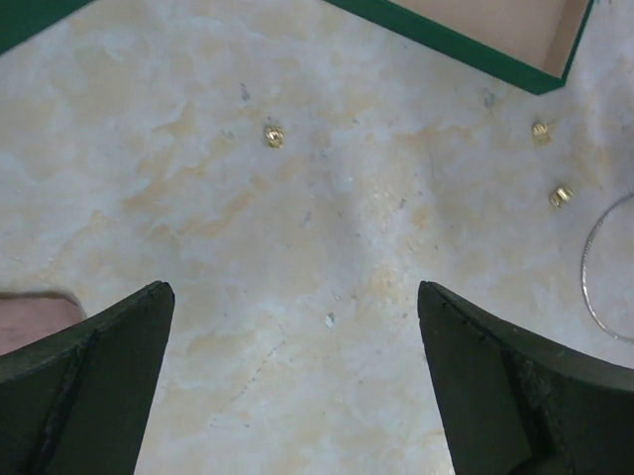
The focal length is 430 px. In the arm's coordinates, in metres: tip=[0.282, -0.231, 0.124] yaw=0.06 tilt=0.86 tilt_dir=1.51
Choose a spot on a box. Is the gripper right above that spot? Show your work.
Box: at (512, 37)
Spot straight below the gripper: (268, 265)
Error right in the image ≈ 0.152 m
Error up in the image ≈ 0.143 m
Image right, in the arm's axes = (cos(yaw), sin(yaw)) = (cos(0.06), sin(0.06)) = (0.998, 0.060)
Image up, in the arm's axes = (-sin(yaw), cos(yaw)) = (-0.060, 0.998)
Move = error right × image right + error up × image up = 0.152 × (0.998, 0.060) + 0.143 × (-0.060, 0.998) = (0.143, 0.152) m
Goal = tip + move = (0.282, -0.231) + (0.143, 0.152) = (0.425, -0.079) m
Length of the move = √(0.143² + 0.152²) = 0.209 m
Lined up (within 0.02 m)? 0.209 ≥ 0.02, so no
